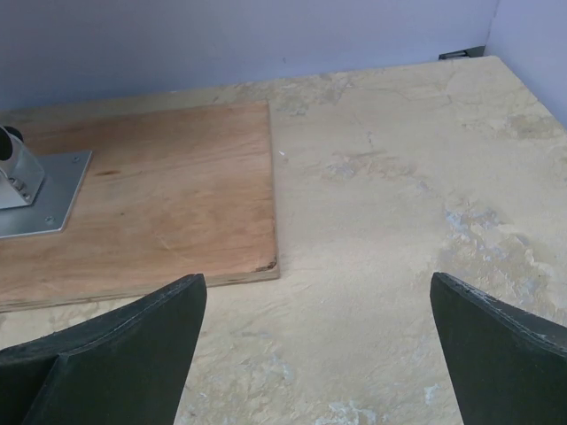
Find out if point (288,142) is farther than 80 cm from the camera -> no
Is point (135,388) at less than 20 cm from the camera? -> yes
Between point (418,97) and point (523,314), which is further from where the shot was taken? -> point (418,97)
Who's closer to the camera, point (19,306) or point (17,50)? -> point (19,306)
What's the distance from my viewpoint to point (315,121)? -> 40.9 cm
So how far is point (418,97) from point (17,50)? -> 44.2 cm
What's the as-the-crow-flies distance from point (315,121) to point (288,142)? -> 4.4 cm
